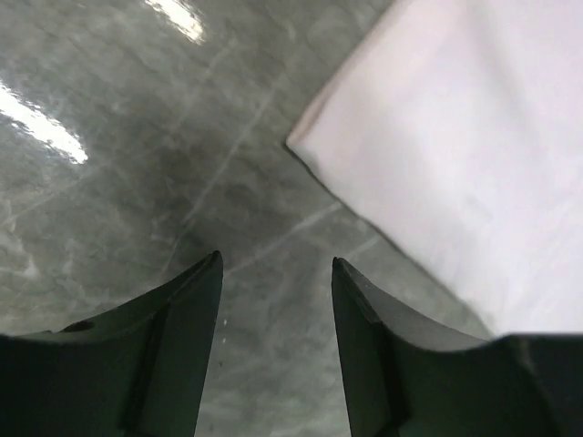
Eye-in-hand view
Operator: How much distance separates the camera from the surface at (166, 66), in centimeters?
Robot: 12.0
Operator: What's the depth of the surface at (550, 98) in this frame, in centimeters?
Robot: 18.4
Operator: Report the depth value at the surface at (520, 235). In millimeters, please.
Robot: 215
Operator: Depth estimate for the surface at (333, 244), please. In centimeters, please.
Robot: 17.2
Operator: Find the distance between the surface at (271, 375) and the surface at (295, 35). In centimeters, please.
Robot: 16.4
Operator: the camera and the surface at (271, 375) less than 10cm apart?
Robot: Nope.
